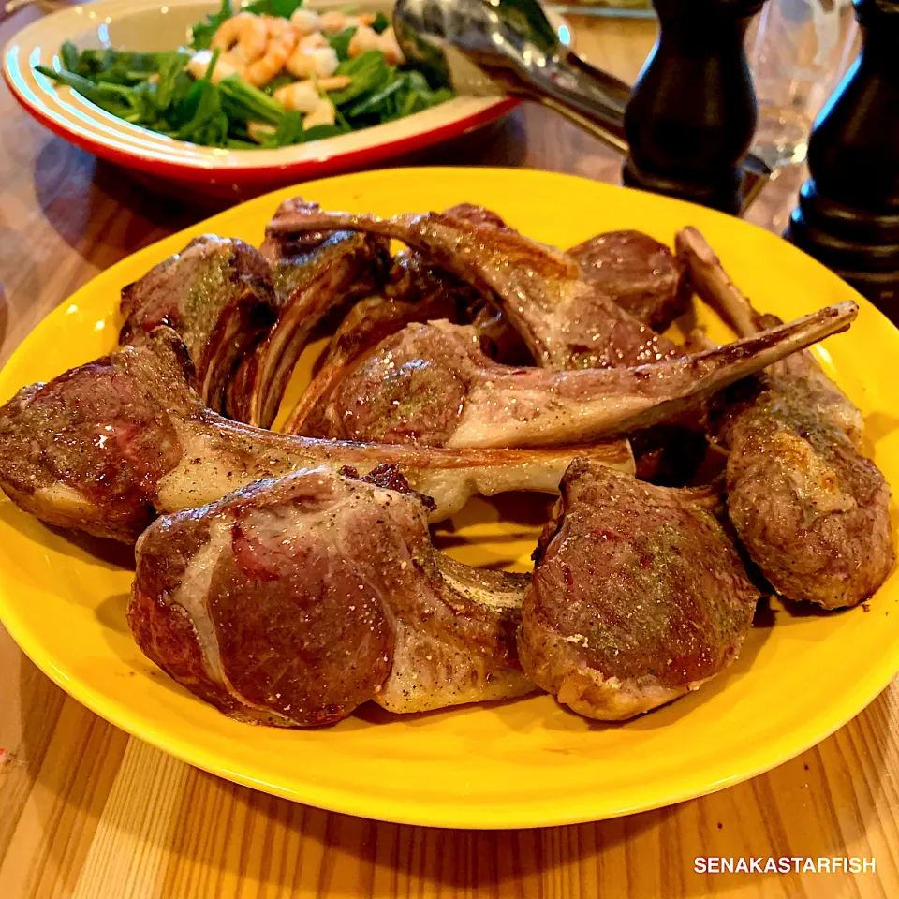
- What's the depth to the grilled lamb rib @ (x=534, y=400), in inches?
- 12.2in.
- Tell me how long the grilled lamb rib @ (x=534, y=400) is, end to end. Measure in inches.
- Somewhere around 5.5in.
